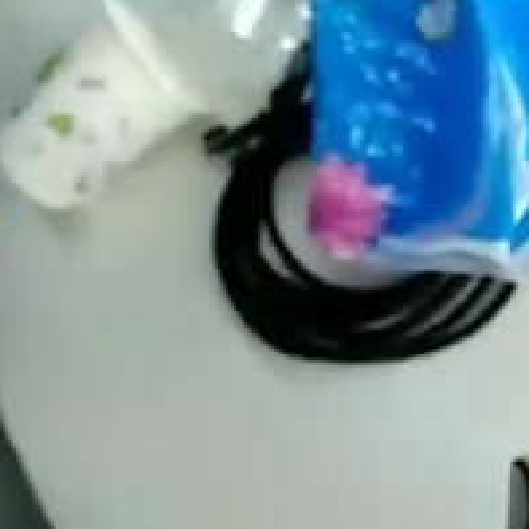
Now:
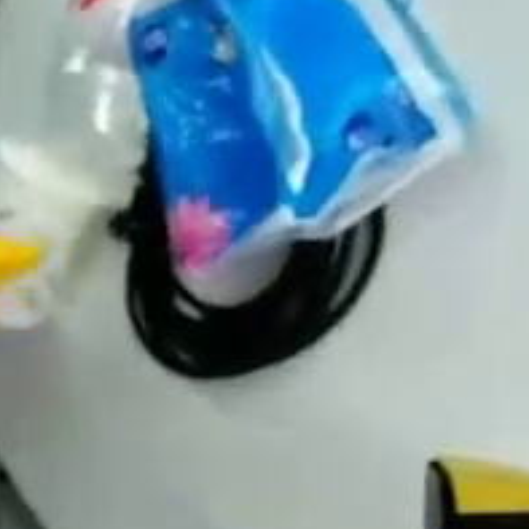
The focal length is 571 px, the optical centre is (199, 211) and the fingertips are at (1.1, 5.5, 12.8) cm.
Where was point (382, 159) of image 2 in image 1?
out of view
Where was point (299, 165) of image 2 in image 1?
[522, 200]
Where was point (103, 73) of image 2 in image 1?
out of view
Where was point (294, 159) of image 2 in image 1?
[518, 191]
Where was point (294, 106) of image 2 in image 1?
[522, 131]
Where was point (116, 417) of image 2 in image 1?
[151, 349]
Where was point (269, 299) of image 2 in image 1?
[391, 297]
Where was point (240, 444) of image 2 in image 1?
[311, 432]
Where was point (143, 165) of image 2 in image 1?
[279, 90]
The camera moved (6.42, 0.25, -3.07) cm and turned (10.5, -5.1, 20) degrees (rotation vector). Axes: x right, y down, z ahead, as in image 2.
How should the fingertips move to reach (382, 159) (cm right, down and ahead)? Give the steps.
Match in image 1: out of view, so can't triangulate
Estimated depth: about 15.3 cm
Right of the camera: about 5.1 cm
Down from the camera: about -1.4 cm
Offset = (right, down, depth) - fingertips = (5.1, -1.4, 15.3) - (1.1, 5.5, 12.8) = (4.0, -6.9, 2.5) cm
Between the fingers? no
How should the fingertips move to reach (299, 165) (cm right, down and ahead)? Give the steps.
Match in image 1: (522, 200)
Lens distortion: too large to triangulate
Estimated depth: about 15.1 cm
Right of the camera = (x - centre x) * depth / focal length = (299 - 199) * 15.1 / 571 = 2.6 cm
Down from the camera = (y - centre y) * depth / focal length = (165 - 211) * 15.1 / 571 = -1.2 cm
Offset = (right, down, depth) - fingertips = (2.6, -1.2, 15.1) - (1.1, 5.5, 12.8) = (1.5, -6.7, 2.3) cm
Between the fingers? no
